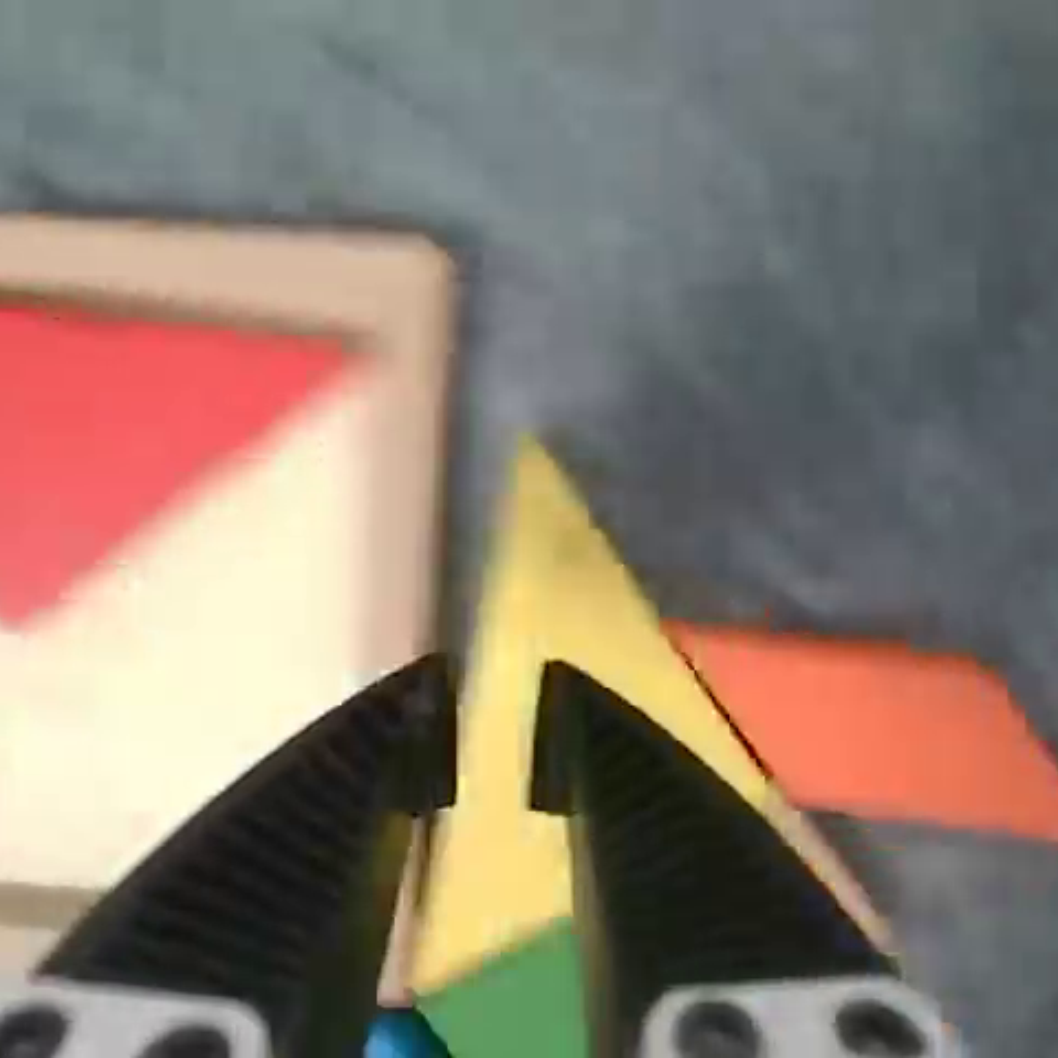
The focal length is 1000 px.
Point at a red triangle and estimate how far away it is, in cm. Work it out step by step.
Position in the image: (29, 435)
Opposite edges: (50, 604), (81, 315)
Span in the image = sqrt((81 - 50)^2 + (604 - 315)^2) = 291 px
True span: about 4.7 cm
Depth = focal length * true span / span in the image = 1000 * 4.7 / 291 = 16.2 cm
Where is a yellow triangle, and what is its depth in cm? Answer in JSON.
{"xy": [565, 600], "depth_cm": 16.0}
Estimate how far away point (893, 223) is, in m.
0.146
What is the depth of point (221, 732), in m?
0.165
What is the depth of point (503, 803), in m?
0.168
